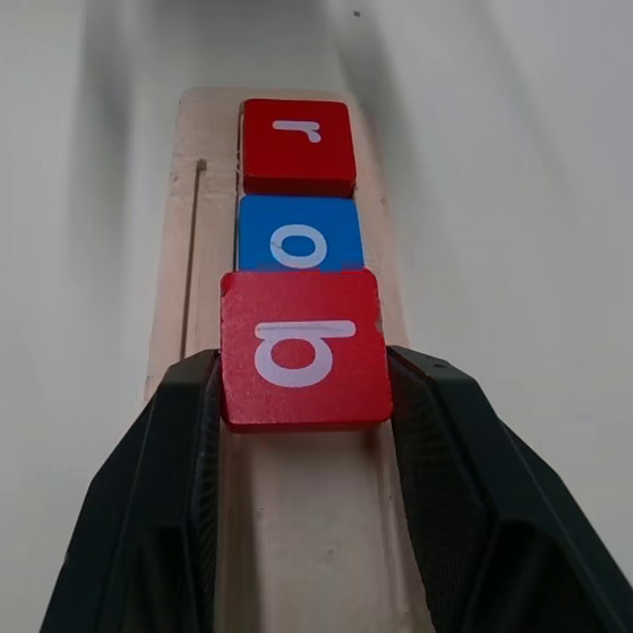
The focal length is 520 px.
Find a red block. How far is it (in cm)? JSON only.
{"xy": [302, 339], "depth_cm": 9.2}
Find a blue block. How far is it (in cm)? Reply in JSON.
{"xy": [288, 234], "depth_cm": 11.7}
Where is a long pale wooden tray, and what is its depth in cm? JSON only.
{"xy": [317, 559], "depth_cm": 9.2}
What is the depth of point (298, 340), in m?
0.092
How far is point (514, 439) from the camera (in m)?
0.068
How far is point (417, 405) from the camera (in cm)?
8.3
